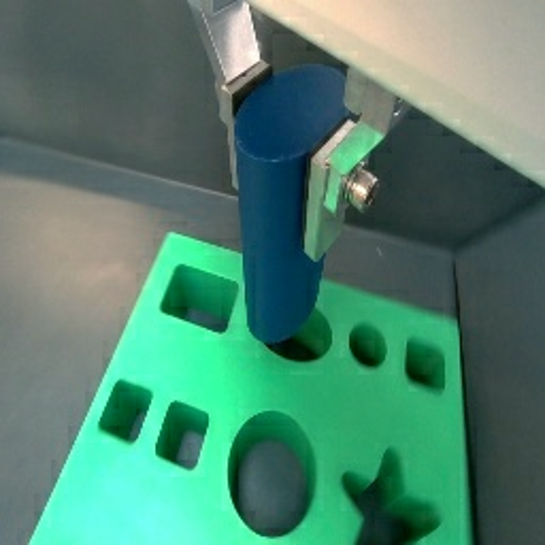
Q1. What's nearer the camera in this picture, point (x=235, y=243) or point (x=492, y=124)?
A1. point (x=492, y=124)

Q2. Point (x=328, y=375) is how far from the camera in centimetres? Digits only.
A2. 22.6

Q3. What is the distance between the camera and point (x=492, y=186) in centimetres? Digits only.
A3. 29.4

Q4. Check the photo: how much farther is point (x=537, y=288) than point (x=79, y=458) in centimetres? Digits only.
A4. 6.0

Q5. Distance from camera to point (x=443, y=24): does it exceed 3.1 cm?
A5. Yes.

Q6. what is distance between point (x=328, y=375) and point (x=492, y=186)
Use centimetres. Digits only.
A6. 20.6

